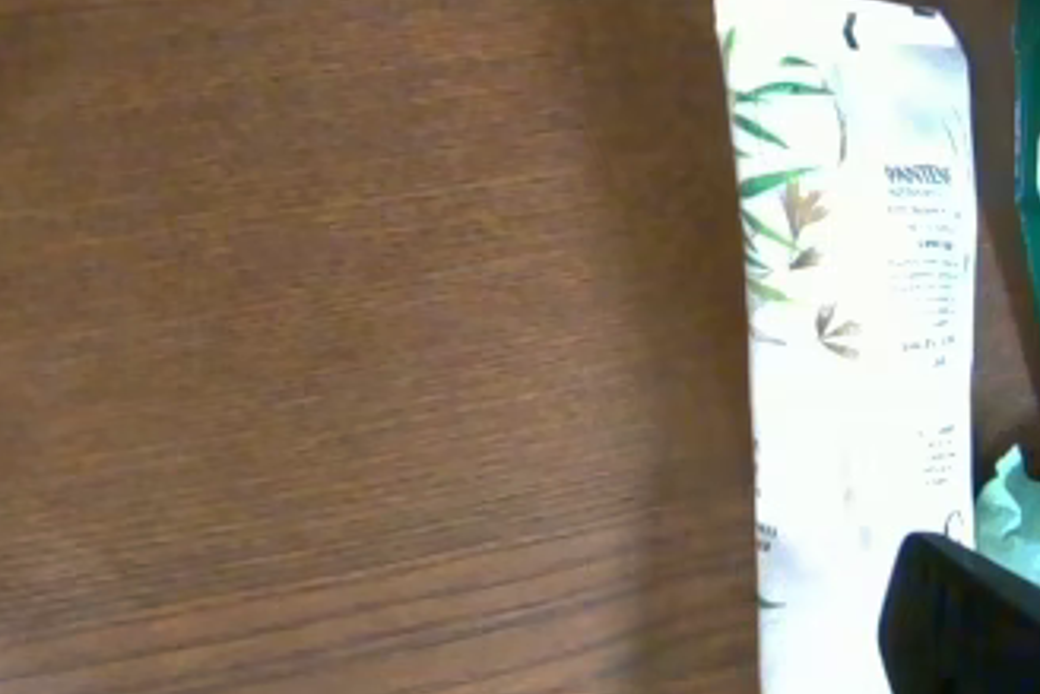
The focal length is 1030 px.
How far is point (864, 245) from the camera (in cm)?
18.9
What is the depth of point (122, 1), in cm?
24.2
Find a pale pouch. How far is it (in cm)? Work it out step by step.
Pixel: (841, 61)
Opposite edges: (752, 394), (967, 380)
Size in pixels = √((967 − 752)² + (394 − 380)²) = 215 px
Physical size ≈ 4.3 cm
Depth = focal length × physical size ÷ size in pixels = 1030 × 4.3 ÷ 215 = 20.6 cm
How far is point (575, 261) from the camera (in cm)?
23.7
